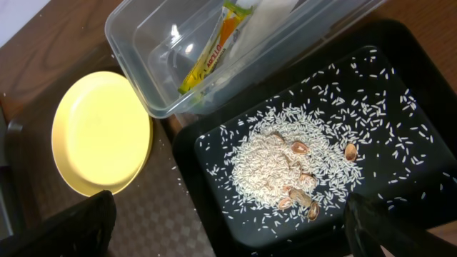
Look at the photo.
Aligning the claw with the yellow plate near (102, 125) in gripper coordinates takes 0.194 m to the left and 0.074 m down.
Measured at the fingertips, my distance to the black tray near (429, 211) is 0.242 m.
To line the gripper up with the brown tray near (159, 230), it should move 0.093 m to the left and 0.189 m down.
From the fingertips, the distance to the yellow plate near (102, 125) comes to 0.327 m.
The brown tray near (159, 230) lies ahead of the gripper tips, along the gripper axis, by 0.156 m.
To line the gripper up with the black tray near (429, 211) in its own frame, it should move 0.198 m to the right and 0.097 m down.
